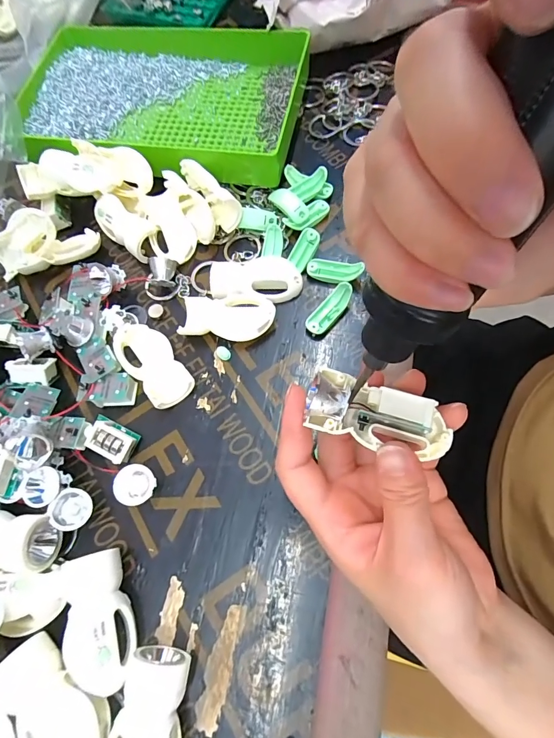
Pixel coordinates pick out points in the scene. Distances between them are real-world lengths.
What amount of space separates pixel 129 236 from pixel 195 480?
7.51 inches

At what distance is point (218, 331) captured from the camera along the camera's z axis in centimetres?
26.9

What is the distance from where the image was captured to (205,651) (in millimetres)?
211

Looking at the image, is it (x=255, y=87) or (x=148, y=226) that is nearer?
(x=148, y=226)

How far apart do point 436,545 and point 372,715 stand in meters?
0.098

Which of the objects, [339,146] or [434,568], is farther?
[339,146]

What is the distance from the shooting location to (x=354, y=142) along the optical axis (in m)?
0.337

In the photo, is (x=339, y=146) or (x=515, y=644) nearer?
(x=515, y=644)

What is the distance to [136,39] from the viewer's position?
1.209ft

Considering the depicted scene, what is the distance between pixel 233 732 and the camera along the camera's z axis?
0.198 meters

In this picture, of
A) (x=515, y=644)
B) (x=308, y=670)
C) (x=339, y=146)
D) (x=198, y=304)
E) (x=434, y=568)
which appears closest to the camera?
(x=434, y=568)

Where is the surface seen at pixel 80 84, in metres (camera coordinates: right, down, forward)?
(-0.181, -0.262, 0.357)

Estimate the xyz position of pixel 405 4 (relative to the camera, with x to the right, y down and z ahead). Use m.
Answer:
(0.111, -0.315, 0.334)

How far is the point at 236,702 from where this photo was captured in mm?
203

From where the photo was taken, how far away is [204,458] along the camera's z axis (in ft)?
0.822

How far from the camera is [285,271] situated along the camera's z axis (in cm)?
28.2

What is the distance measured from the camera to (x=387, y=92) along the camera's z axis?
1.186 ft

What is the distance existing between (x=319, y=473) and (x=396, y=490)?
3.8 centimetres

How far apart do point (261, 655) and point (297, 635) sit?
0.022 metres

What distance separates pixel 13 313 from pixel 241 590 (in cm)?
25.3

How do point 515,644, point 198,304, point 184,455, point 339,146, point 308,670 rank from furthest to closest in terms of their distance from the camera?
point 339,146
point 198,304
point 184,455
point 308,670
point 515,644

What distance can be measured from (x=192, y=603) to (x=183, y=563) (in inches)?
0.86

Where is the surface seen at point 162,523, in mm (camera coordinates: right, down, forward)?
(-70, 95, 238)
